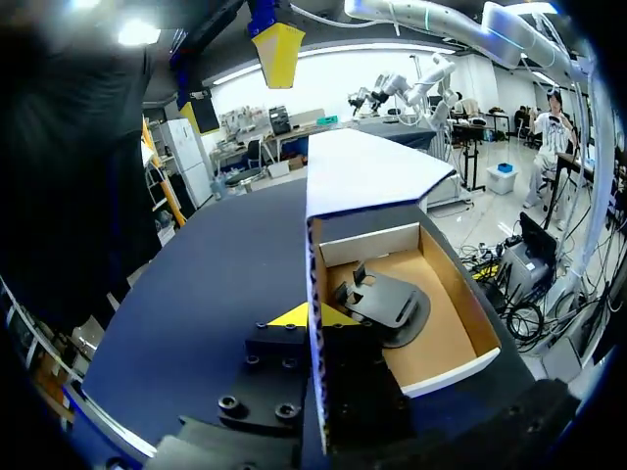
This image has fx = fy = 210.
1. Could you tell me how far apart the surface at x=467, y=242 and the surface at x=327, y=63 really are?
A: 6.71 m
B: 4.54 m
B
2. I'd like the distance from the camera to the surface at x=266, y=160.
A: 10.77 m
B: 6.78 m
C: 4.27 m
C
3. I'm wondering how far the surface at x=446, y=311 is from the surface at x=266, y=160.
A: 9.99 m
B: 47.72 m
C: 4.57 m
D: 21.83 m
C
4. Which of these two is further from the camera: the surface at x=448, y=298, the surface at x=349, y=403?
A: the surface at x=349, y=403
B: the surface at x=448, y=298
B
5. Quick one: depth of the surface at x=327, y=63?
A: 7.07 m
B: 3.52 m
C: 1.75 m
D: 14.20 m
B
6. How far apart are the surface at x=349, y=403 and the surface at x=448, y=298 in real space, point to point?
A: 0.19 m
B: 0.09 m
A
